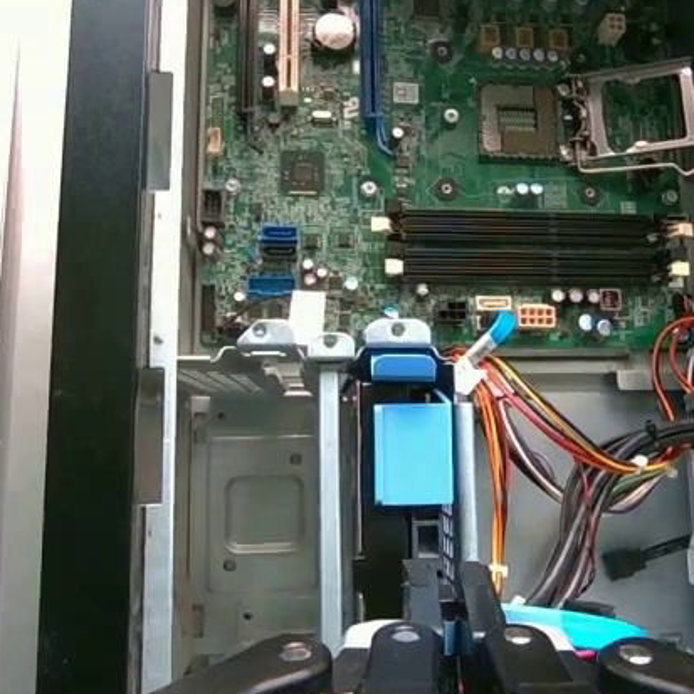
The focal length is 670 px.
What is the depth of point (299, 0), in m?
0.337
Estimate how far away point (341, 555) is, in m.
0.174
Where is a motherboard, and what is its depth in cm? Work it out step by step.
Location: (395, 111)
Endpoints: (205, 132), (647, 138)
Span in the image = √((647 - 205)² + (138 - 132)²) = 442 px
True span ≈ 22.4 cm
Distance from the camera = focal length · true span / span in the image = 670 · 22.4 / 442 = 34.0 cm
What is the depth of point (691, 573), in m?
0.278
